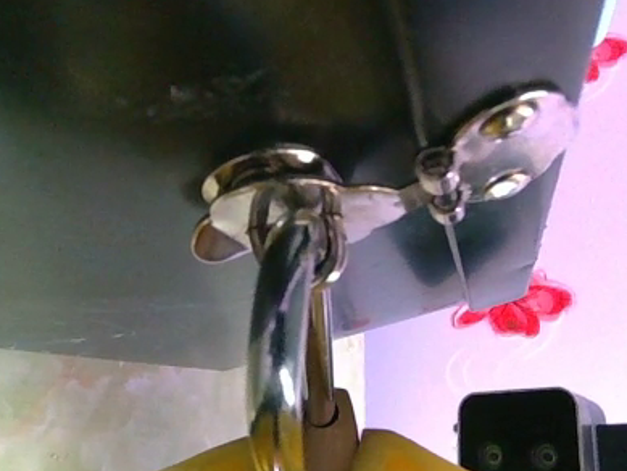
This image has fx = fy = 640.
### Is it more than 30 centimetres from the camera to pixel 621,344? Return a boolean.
True

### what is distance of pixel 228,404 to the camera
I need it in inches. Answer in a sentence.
The depth of pixel 228,404 is 11.1 inches.

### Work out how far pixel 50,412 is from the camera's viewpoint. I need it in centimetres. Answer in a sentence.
From where the picture was taken, pixel 50,412 is about 16.9 centimetres away.

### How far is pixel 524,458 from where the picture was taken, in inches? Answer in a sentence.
The distance between the lens and pixel 524,458 is 7.9 inches.

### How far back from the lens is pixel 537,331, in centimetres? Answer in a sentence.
Along the camera's viewing axis, pixel 537,331 is 62.2 centimetres out.

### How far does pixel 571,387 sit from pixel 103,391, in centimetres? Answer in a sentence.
From pixel 103,391 to pixel 571,387 it is 52.2 centimetres.

